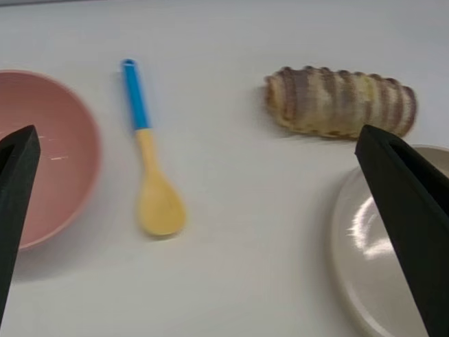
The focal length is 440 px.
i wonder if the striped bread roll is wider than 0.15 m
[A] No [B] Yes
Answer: A
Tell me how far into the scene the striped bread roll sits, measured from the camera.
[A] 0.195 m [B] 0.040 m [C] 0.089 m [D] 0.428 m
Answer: D
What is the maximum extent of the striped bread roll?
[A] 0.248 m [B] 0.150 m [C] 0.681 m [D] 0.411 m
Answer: B
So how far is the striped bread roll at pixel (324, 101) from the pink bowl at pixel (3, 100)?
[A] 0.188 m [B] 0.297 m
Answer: B
